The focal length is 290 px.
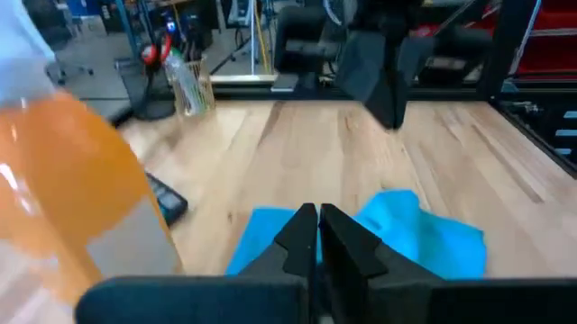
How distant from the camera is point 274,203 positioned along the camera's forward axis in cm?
36.3

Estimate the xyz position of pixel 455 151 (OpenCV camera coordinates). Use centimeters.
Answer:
(25.2, -2.0, 44.3)

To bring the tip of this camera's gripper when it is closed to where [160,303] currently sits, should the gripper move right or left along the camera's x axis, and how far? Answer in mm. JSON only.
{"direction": "left", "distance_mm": 26}

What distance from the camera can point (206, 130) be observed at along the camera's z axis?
1.764 ft

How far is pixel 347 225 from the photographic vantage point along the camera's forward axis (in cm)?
8.4

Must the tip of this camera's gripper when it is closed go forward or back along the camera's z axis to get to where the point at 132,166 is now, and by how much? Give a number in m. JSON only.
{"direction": "forward", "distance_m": 0.078}

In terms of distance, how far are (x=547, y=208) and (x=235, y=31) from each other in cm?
475.6

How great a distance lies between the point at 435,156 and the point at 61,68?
4.544 meters

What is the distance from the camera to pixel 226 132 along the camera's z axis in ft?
1.730

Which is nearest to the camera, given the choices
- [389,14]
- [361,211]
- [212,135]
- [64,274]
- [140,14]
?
[64,274]

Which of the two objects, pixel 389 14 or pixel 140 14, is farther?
pixel 140 14

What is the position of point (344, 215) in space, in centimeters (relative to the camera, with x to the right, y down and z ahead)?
(1.7, 1.6, 9.3)

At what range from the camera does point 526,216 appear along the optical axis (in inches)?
12.87

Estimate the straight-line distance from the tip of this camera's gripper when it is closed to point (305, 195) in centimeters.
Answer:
26.5

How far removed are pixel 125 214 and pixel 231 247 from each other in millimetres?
144

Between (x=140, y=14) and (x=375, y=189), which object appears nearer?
(x=375, y=189)

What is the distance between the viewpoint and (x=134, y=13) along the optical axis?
360.8cm

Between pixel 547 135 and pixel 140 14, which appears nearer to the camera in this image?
pixel 547 135

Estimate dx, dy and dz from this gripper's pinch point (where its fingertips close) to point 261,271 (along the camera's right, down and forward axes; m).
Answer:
(-0.016, 0.003, -0.051)

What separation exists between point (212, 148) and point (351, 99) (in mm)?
316

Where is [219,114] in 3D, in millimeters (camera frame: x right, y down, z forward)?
(-145, -102, 593)

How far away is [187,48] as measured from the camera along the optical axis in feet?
1.968

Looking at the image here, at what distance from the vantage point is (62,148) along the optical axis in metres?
0.151

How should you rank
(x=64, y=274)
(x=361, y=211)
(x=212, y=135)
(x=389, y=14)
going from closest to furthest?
1. (x=64, y=274)
2. (x=389, y=14)
3. (x=361, y=211)
4. (x=212, y=135)

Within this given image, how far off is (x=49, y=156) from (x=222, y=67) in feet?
11.995

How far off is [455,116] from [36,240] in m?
0.605

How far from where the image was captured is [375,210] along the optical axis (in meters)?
0.300
